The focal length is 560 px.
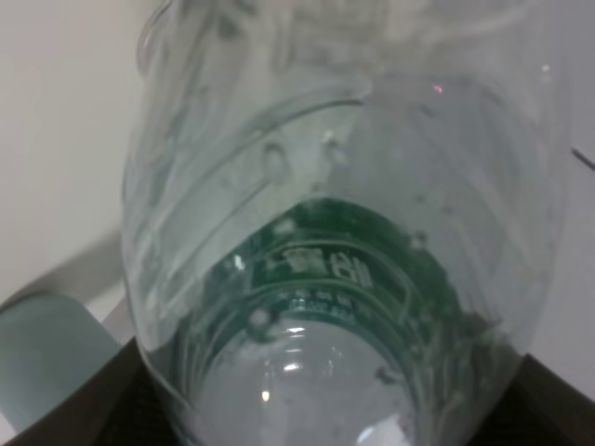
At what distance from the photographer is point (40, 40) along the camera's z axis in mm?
183

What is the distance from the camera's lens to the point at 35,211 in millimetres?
242

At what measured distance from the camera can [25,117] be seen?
0.657ft

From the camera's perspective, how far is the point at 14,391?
294 millimetres

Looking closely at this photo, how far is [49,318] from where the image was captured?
31.2cm

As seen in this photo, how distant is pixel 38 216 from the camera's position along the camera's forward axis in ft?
0.809

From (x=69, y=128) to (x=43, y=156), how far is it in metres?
0.015

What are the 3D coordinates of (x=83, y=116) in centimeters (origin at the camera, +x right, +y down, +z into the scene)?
(-8.4, -4.3, 22.4)

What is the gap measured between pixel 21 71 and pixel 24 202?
66 millimetres

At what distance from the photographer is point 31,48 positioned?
18.2 cm

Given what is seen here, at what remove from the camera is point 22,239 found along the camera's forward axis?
0.249 metres

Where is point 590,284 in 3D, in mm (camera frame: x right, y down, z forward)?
(192, 38, 368)

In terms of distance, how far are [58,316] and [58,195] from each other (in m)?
0.098

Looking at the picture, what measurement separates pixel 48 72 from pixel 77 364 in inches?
6.80

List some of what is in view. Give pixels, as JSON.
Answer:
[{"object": "bottle", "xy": [324, 233]}]
